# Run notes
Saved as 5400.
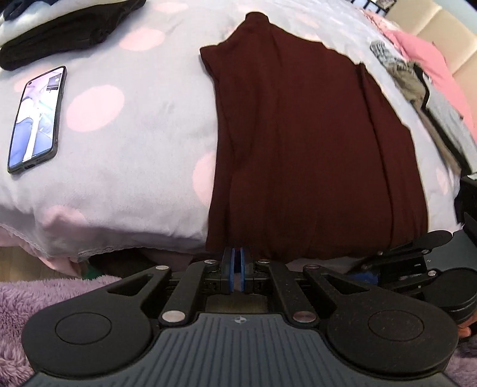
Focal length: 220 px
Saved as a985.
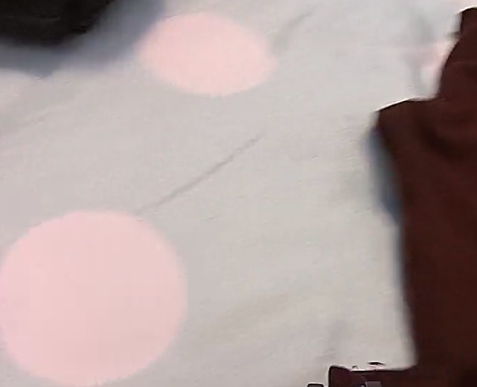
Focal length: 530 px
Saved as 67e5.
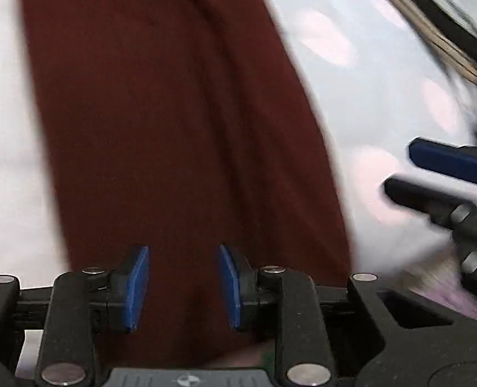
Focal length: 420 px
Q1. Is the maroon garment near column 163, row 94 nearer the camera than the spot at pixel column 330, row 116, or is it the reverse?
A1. The maroon garment near column 163, row 94 is nearer the lens.

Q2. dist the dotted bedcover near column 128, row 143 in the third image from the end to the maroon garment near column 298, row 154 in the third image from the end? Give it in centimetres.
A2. I'd say 18cm.

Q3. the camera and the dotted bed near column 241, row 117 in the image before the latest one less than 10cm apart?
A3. nope

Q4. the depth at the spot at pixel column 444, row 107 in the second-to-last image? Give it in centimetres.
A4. Maybe 27cm.

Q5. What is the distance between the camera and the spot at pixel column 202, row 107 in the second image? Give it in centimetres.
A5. Looks like 26cm.

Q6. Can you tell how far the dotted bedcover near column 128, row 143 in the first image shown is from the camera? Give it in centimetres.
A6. I'd estimate 19cm.

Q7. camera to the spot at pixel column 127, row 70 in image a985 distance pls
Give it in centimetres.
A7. It's roughly 26cm from the lens.

